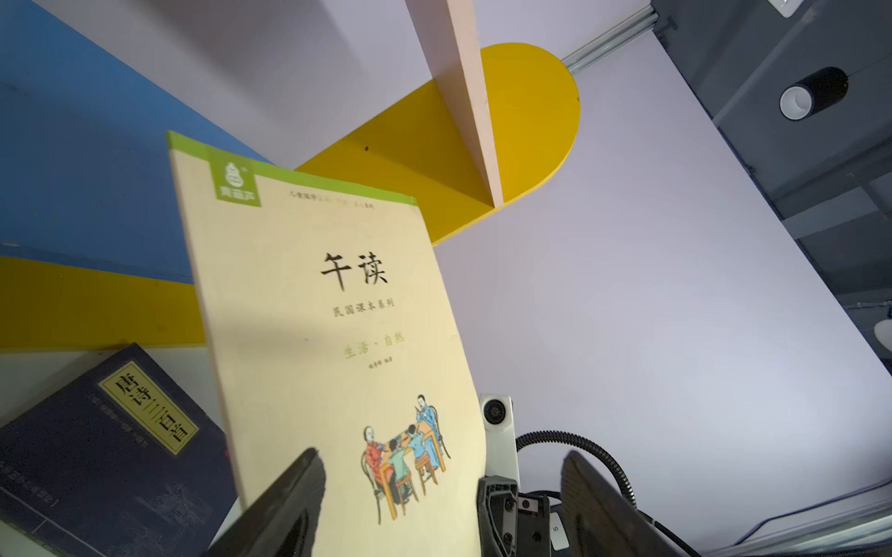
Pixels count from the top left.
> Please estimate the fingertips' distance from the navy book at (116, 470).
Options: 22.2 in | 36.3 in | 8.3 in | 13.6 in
13.6 in
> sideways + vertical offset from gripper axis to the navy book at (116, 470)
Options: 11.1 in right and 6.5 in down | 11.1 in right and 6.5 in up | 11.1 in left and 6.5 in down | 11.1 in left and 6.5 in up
11.1 in left and 6.5 in down
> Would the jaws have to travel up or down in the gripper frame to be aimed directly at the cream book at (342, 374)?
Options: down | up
down
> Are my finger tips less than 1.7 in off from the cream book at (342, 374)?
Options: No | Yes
No
